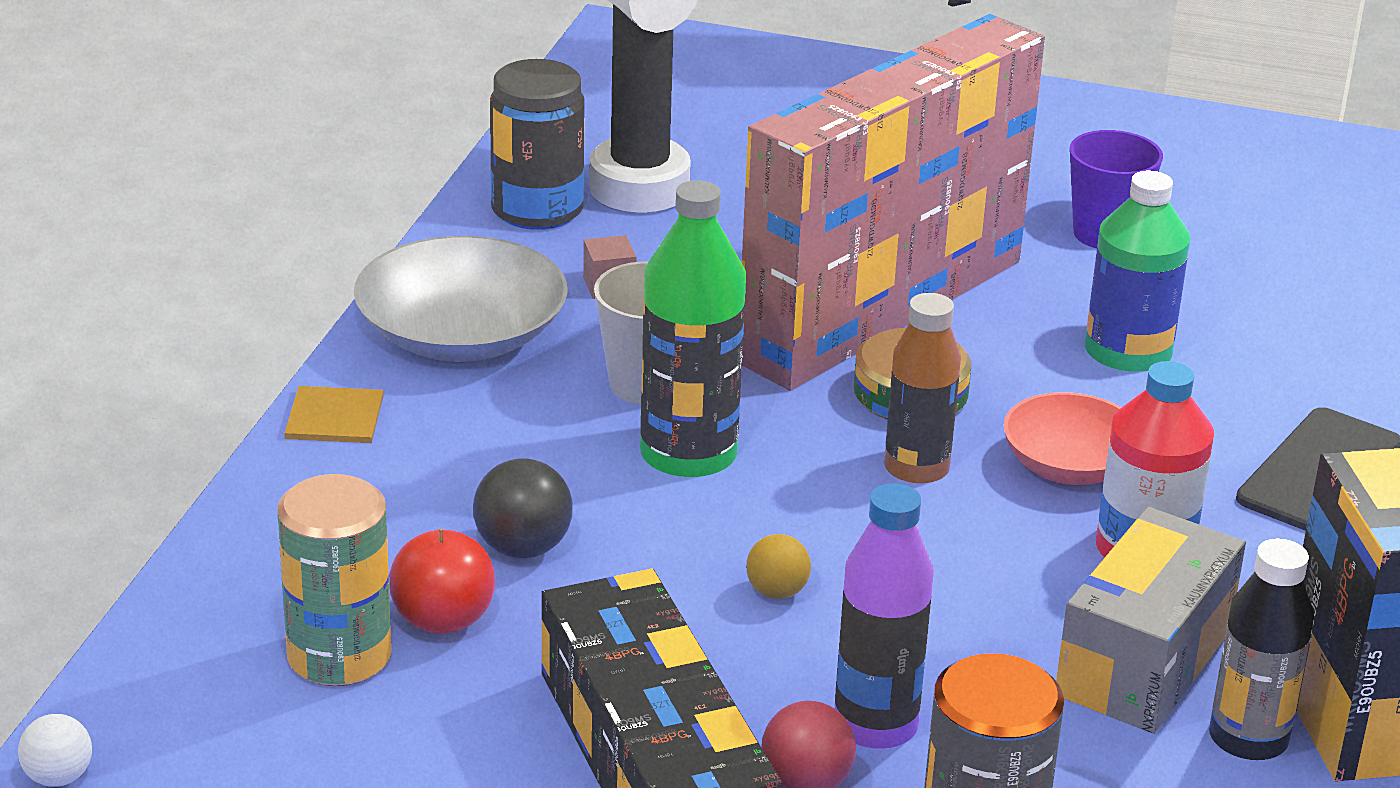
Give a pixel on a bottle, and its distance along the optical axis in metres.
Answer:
(1264,655), 1.618 metres

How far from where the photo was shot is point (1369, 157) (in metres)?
2.336

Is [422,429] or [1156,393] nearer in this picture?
[1156,393]

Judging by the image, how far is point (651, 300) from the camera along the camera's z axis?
1.837m

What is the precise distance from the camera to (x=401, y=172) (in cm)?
392.9

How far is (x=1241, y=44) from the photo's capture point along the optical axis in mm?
3203

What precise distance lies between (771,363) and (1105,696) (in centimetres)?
42.6

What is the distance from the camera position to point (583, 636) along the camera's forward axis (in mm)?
1635

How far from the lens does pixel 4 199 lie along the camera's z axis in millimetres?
3824

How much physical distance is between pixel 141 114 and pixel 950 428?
2434mm

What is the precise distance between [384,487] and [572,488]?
0.429ft

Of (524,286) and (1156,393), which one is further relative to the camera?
(524,286)

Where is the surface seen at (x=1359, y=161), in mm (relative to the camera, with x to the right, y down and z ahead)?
(570, -201, 2330)

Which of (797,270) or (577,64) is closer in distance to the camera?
(797,270)

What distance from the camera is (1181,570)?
1.699 m

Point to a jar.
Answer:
[537,144]

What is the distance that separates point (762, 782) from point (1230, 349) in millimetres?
699

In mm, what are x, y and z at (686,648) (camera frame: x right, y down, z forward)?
(-8, 154, 1628)

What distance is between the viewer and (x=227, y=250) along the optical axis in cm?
372.5
